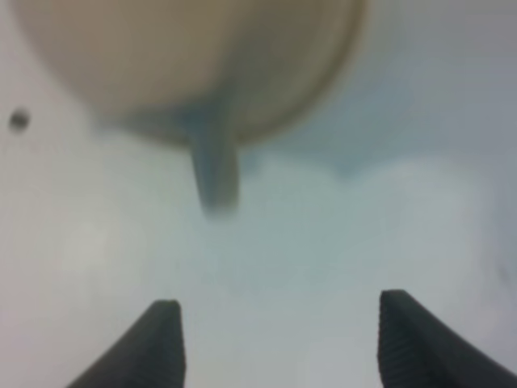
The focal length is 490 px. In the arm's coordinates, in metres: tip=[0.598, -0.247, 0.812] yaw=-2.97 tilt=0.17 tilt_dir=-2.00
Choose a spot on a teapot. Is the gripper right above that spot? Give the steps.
Teapot: pixel (187, 56)
Where the gripper would land: (250, 230)
Offset right in the picture ≈ -0.021 m
Offset up in the picture ≈ 0.065 m
Picture right, in the arm's axes = (cos(yaw), sin(yaw)) = (cos(-2.97), sin(-2.97)) = (-0.985, -0.171)
Picture up, in the arm's axes = (-sin(yaw), cos(yaw)) = (0.171, -0.985)
Move = offset right × picture right + offset up × picture up = -0.021 × (-0.985, -0.171) + 0.065 × (0.171, -0.985) = (0.032, -0.060) m
New position = tip + move = (0.598, -0.247) + (0.032, -0.060) = (0.630, -0.307) m
Distance to move = √(0.032² + (-0.060)²) = 0.068 m
Lined up (within 0.02 m)? 0.068 ≥ 0.02, so no
